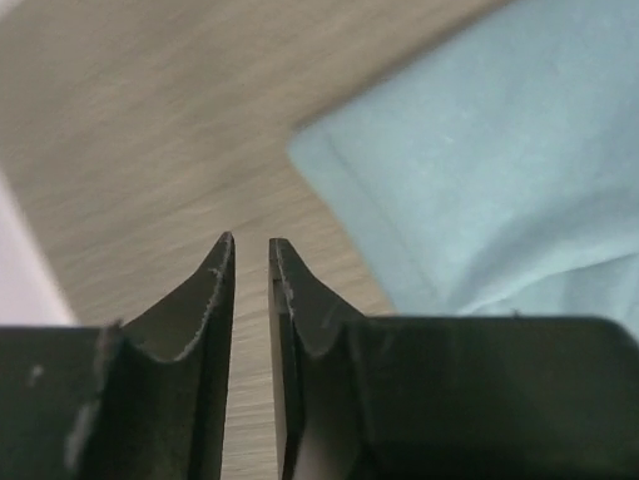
The shirt seen at (515, 129) right of the gripper? True or false? true
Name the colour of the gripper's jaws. Dark grey or black
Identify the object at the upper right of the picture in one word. Cloth
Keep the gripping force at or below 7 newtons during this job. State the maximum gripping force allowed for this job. The maximum gripping force allowed is 7 newtons.
How far forward along the tool axis does the shirt seen at (515, 129) sit relative to the gripper's fingertips? Approx. 7.5 cm.
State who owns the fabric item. Can't tell from the photo
